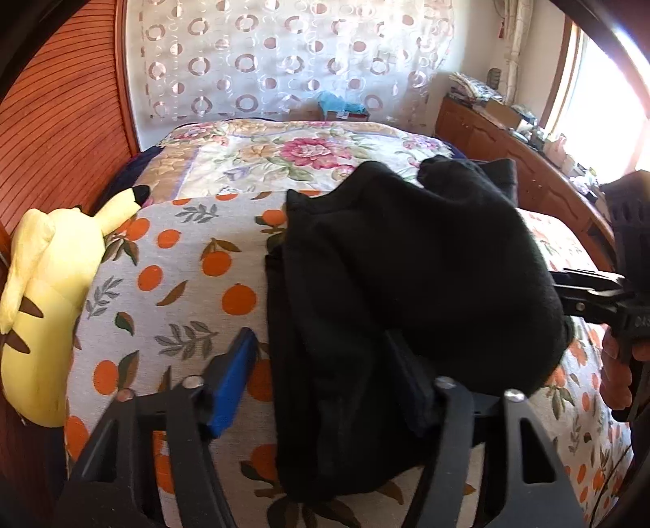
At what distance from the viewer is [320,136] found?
0.923 m

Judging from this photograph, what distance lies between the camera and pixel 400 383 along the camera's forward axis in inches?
3.32

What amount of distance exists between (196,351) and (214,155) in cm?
81.6

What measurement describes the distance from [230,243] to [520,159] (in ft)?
5.534

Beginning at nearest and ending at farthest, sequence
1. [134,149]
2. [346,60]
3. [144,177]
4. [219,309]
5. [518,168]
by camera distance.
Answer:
1. [219,309]
2. [144,177]
3. [134,149]
4. [518,168]
5. [346,60]

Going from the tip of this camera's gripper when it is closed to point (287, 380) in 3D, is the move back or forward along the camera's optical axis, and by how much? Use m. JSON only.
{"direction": "back", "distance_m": 0.024}

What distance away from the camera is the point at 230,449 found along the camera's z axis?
89 mm

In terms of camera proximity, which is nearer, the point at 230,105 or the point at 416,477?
the point at 416,477

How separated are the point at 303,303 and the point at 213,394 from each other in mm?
62

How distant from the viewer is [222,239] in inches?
6.55

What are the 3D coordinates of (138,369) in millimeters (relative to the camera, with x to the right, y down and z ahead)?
(-97, 51, 102)

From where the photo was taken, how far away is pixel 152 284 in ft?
0.444

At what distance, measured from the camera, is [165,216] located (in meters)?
0.174

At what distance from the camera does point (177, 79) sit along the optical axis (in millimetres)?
1137

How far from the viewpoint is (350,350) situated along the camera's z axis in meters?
0.105

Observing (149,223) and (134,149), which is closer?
(149,223)

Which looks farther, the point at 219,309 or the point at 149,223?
the point at 149,223

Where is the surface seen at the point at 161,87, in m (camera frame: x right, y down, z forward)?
(-1.113, -1.308, 1.141)

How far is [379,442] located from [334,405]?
26 mm

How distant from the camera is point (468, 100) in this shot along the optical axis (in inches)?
50.88

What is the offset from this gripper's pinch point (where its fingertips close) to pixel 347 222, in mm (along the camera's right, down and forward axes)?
(15, -62, 2)

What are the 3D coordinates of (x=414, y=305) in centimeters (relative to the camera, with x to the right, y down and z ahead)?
(4.2, 1.4, 10.6)

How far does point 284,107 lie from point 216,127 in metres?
0.840

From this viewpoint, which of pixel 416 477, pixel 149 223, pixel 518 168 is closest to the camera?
pixel 416 477

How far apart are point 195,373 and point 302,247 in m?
0.088

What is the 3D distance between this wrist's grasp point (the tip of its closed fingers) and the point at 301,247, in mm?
50

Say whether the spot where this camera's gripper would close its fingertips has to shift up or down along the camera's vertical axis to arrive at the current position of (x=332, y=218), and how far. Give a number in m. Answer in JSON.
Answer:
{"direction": "up", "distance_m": 0.066}
